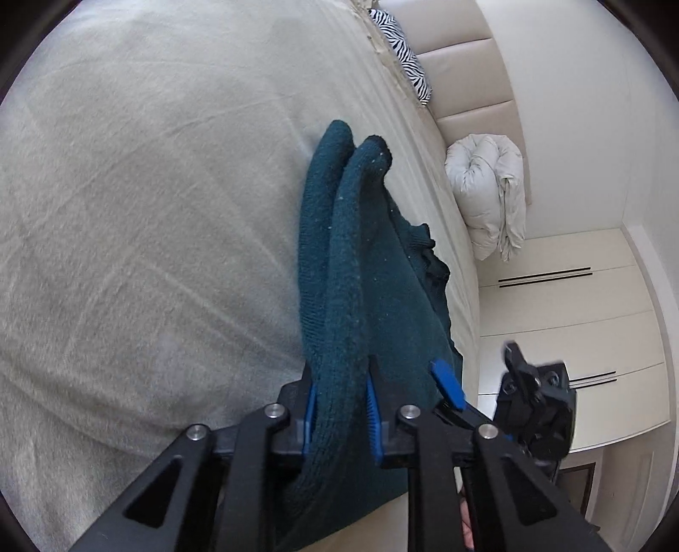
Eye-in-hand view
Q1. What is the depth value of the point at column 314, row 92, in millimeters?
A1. 166 mm.

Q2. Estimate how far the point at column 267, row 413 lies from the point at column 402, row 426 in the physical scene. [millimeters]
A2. 43 mm.

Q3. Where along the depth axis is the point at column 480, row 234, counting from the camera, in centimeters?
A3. 127.8 cm.

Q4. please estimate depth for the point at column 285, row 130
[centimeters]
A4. 13.1 cm.

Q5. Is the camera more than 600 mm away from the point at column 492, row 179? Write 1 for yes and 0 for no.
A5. 1

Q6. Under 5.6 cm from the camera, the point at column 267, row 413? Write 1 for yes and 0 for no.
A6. 0

